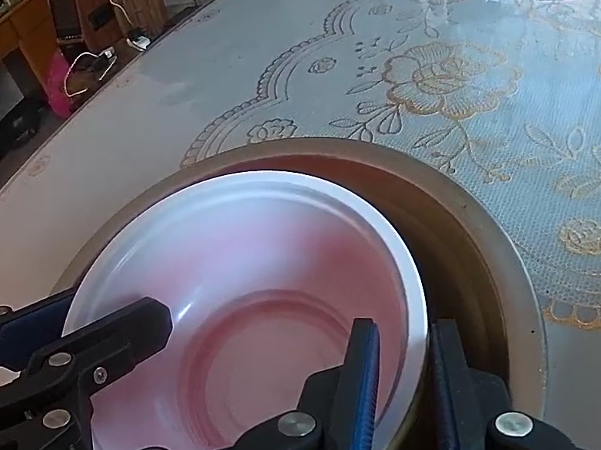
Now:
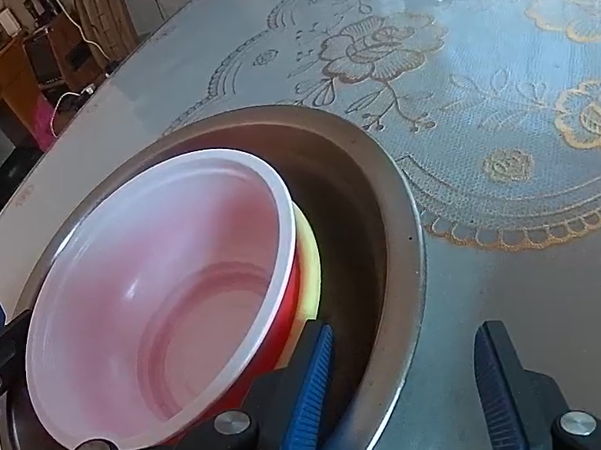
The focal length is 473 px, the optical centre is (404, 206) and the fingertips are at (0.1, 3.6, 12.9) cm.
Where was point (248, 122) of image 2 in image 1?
[336, 154]
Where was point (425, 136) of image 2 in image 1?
[499, 189]
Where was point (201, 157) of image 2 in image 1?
[282, 179]
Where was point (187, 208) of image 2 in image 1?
[255, 227]
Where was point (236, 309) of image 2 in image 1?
[289, 340]
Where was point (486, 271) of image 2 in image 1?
[559, 346]
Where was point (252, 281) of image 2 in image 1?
[314, 315]
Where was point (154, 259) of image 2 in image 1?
[211, 272]
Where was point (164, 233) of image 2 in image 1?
[226, 248]
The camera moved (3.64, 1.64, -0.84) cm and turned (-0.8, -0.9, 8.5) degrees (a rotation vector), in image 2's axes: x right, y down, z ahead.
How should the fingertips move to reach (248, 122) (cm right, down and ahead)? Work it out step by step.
Match in image 1: (336, 154)
Lens distortion: too large to triangulate
Depth by eye ≈ 17.6 cm
Right of the camera ≈ -6.1 cm
Down from the camera ≈ -3.3 cm
Offset = (right, down, depth) - fingertips = (-6.1, -3.3, 17.6) - (0.1, 3.6, 12.9) = (-6.2, -6.9, 4.7) cm
Between the fingers? no
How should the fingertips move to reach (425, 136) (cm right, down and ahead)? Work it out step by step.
Match in image 1: (499, 189)
Lens distortion: small
Corrected for the turn = (499, 189) rotated by (0.8, 0.9, -8.5) degrees = (503, 168)
Parallax in x = 503 - 425 = 78 px
Pixels from centre = 503 - 404 = 99 px
Depth = (focal length · move right - pixels from centre · move ahead) / parallax = (473 · 3.64 - 99 · (-0.84)) / 78 = (1721.72 - (-83.16)) / 78 = 1804.88 / 78 = 23.1 cm
Right of the camera = (x - centre x) · depth / focal length = (425 - 404) · 23.1 / 473 = 1.0 cm
Down from the camera = (y - centre y) · depth / focal length = (136 - 206) · 23.1 / 473 = -3.4 cm
Offset = (right, down, depth) - fingertips = (1.0, -3.4, 23.1) - (0.1, 3.6, 12.9) = (0.9, -7.0, 10.2) cm
Between the fingers? no
